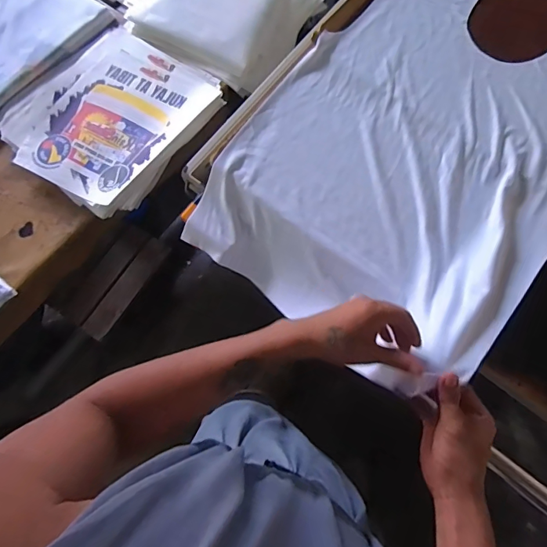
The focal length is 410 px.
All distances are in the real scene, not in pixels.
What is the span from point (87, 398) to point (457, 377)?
0.382 m

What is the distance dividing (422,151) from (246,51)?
1.822ft

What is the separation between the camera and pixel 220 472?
363mm

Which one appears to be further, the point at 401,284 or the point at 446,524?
the point at 401,284

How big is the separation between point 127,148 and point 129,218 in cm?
66.2

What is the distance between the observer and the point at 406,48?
2.398ft

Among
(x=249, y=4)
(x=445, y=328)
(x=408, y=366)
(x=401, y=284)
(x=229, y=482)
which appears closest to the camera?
(x=229, y=482)

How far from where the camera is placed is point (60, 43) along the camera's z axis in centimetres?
99.0

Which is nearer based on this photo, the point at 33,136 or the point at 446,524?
the point at 446,524

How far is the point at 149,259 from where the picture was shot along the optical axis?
1.513 m

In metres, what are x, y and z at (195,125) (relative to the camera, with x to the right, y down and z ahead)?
(-0.179, -0.345, 0.915)

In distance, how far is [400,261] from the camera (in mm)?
649

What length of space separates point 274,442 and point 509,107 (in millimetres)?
683

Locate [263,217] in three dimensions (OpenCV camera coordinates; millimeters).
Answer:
(-16, -98, 686)

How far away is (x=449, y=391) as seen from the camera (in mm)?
470

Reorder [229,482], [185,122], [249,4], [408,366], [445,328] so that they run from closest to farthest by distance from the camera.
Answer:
[229,482], [408,366], [445,328], [185,122], [249,4]

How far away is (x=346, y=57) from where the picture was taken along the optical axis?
73.1 centimetres

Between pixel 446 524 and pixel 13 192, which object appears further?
pixel 13 192

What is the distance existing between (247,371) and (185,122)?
64.4 centimetres

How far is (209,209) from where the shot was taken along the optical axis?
0.717m

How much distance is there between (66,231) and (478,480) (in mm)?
847

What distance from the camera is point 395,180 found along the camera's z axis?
679mm

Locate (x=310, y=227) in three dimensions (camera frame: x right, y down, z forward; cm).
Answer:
(6.0, -8.1, 67.0)
